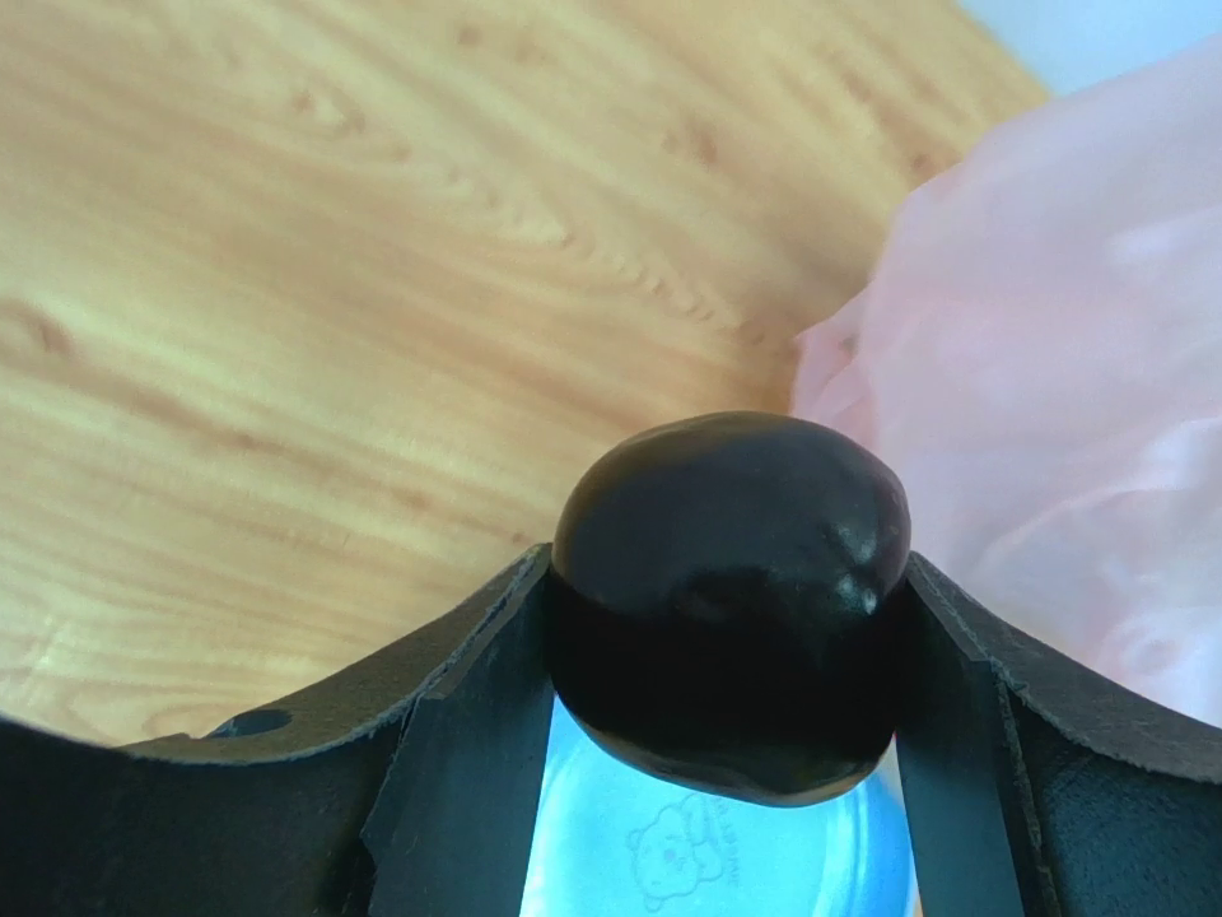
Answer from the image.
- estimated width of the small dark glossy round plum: 5.2 cm
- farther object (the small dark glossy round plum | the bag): The bag
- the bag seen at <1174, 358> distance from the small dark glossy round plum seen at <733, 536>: 15.6 cm
